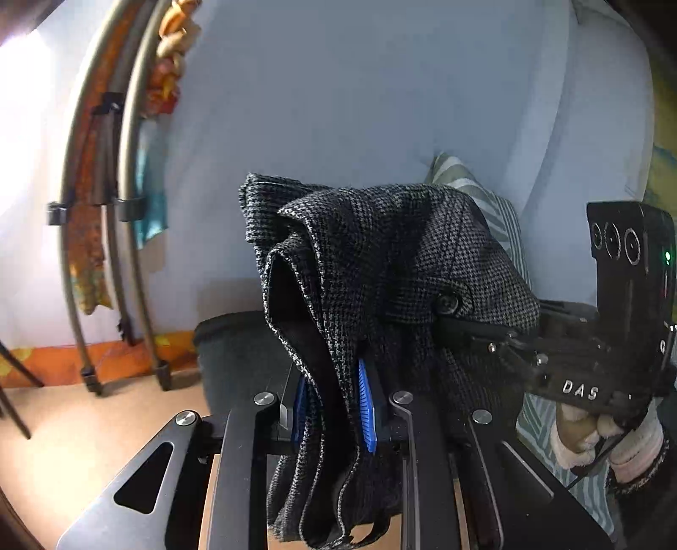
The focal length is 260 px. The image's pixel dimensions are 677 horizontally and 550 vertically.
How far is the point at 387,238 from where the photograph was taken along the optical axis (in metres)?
0.117

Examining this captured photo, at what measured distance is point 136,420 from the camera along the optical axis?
0.707 feet

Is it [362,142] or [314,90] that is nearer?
[314,90]

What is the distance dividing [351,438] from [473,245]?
11.0cm

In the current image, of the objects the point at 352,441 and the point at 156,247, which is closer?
the point at 352,441

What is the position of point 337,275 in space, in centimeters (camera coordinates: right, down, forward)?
(0.2, -0.3, 9.9)

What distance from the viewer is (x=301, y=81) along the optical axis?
270 mm

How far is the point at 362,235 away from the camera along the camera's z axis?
4.21 inches

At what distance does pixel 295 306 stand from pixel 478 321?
0.096 metres

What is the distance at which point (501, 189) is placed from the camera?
717mm

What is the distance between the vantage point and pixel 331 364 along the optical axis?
0.317 feet

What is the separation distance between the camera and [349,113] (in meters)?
0.337

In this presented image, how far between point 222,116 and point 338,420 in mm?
330

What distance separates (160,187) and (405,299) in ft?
0.997

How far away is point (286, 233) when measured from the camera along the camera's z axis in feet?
0.340

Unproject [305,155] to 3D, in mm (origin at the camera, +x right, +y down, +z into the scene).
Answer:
(-39, -185, 346)

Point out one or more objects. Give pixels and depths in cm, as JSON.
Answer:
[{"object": "houndstooth pants", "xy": [381, 270], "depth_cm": 11.7}]

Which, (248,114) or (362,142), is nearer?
(248,114)
